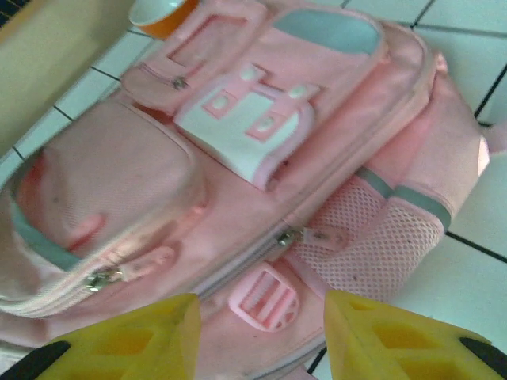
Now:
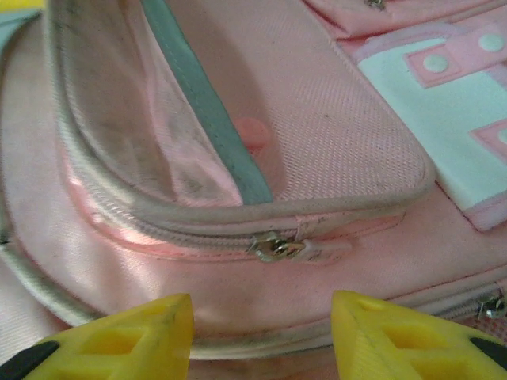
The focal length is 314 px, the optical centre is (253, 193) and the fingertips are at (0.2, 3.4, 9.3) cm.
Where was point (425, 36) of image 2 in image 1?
[210, 89]
